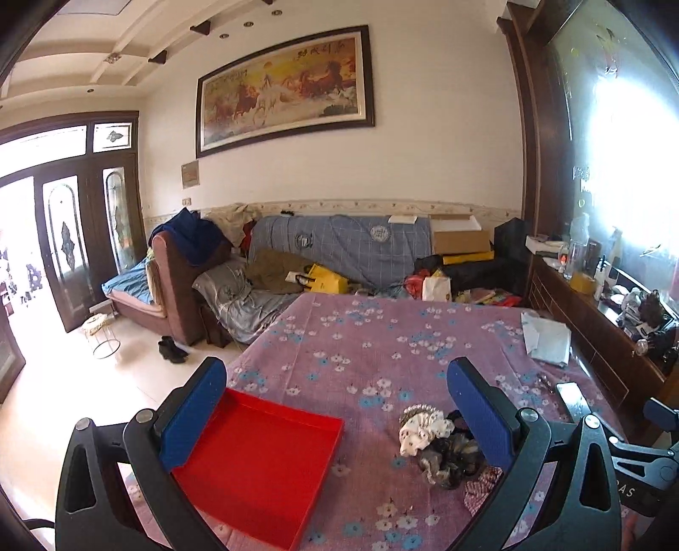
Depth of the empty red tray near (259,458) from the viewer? The camera depth at the empty red tray near (259,458) is 33 centimeters.
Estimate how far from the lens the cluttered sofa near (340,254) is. From the lens, the cluttered sofa near (340,254) is about 185 centimeters away.
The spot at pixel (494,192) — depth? The estimated depth of the spot at pixel (494,192) from the camera is 163 centimeters.
